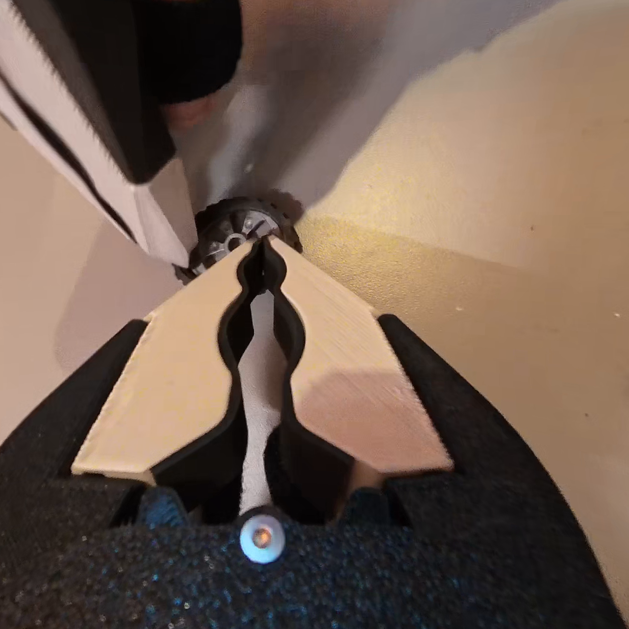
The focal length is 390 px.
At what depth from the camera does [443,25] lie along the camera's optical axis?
0.477ft

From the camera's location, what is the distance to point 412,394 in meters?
0.080

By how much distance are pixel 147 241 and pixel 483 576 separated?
11.5cm

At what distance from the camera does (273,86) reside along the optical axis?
0.510 ft

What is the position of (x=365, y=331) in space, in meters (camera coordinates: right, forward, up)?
(0.011, 0.094, -0.003)

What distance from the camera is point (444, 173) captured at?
0.478ft

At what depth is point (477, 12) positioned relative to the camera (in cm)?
14.4

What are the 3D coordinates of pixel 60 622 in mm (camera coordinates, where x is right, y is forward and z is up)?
(-29, 44, -34)

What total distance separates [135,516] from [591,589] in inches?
2.42

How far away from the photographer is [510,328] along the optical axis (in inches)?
5.61

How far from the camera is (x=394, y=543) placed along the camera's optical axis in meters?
0.055

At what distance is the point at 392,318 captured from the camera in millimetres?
99

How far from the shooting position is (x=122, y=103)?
6.8 cm

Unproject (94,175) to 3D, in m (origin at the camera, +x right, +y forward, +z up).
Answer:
(-0.059, 0.097, 0.037)
